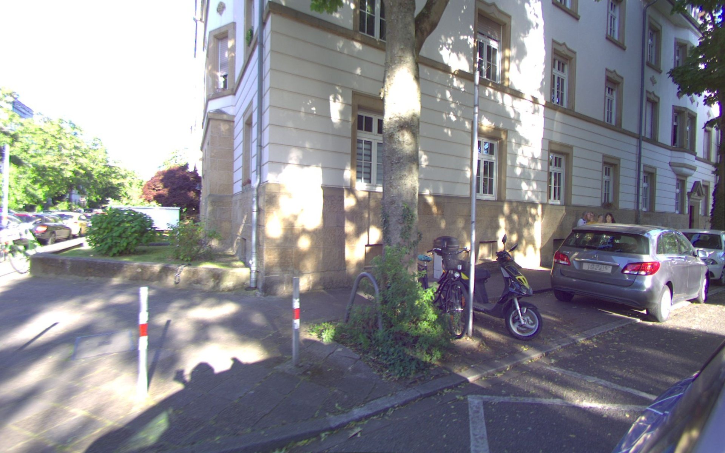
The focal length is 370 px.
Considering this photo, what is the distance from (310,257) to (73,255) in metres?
5.38

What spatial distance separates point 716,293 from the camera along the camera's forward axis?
8.75 m

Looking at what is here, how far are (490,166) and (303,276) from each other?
22.4ft

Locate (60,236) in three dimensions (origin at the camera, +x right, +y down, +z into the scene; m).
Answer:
(-15.08, 0.67, 19.03)

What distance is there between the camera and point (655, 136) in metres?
16.6

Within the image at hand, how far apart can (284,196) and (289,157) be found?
72cm

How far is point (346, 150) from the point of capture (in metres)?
7.68

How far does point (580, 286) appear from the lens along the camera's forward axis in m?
6.71

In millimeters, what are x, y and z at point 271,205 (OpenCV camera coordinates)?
(-1556, -293, 6775)

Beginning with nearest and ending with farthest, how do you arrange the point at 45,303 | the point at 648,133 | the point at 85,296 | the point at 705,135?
the point at 45,303 → the point at 85,296 → the point at 648,133 → the point at 705,135

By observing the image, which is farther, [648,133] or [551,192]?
[648,133]

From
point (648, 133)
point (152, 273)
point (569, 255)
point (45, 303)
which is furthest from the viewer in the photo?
point (648, 133)

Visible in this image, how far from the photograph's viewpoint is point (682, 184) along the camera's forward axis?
19.6 meters

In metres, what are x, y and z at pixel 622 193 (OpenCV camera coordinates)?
(10.57, -1.11, 15.00)

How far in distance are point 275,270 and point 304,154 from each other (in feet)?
7.14

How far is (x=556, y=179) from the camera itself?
499 inches

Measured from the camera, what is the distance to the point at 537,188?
11.5 meters

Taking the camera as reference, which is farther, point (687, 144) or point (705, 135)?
point (705, 135)

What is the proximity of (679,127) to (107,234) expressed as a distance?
90.5 ft

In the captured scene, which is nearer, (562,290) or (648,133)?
(562,290)

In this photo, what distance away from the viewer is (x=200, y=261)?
329 inches

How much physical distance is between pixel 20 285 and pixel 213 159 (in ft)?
17.9

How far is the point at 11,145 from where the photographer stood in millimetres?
28055
